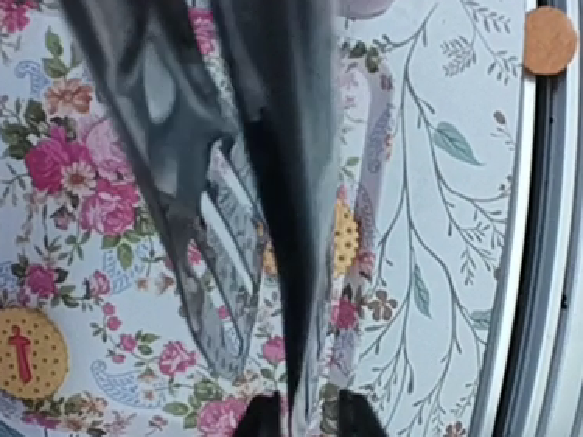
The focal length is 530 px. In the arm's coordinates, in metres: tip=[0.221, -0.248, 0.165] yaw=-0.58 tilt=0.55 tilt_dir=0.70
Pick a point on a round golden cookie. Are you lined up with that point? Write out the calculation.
Round golden cookie: pixel (24, 349)
Going straight down, the gripper lands at: (252, 282)
Gap right in the image: about -0.114 m
Gap up in the image: about -0.036 m
Image right, in the arm's axes = (cos(yaw), sin(yaw)) = (cos(-0.58), sin(-0.58)) = (0.836, -0.548)
Image up, in the arm's axes = (-sin(yaw), cos(yaw)) = (0.548, 0.836)
Move = gap right * image right + gap up * image up = -0.114 * (0.836, -0.548) + (-0.036) * (0.548, 0.836) = (-0.115, 0.032) m
Target = tip + move = (0.221, -0.248) + (-0.115, 0.032) = (0.106, -0.216) m
Distance to move = sqrt((-0.115)^2 + 0.032^2) = 0.119 m
Lined up (within 0.02 m)? 0.119 >= 0.02, so no
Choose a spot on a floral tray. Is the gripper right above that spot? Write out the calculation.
Floral tray: pixel (58, 235)
Going straight down, the gripper lands at: (252, 282)
Gap right in the image: about -0.095 m
Gap up in the image: about 0.020 m
Image right, in the arm's axes = (cos(yaw), sin(yaw)) = (cos(-0.58), sin(-0.58)) = (0.836, -0.548)
Image up, in the arm's axes = (-sin(yaw), cos(yaw)) = (0.548, 0.836)
Move = gap right * image right + gap up * image up = -0.095 * (0.836, -0.548) + 0.020 * (0.548, 0.836) = (-0.068, 0.069) m
Target = tip + move = (0.221, -0.248) + (-0.068, 0.069) = (0.153, -0.179) m
Distance to move = sqrt((-0.068)^2 + 0.069^2) = 0.097 m
Lined up (within 0.02 m)? 0.097 >= 0.02, so no
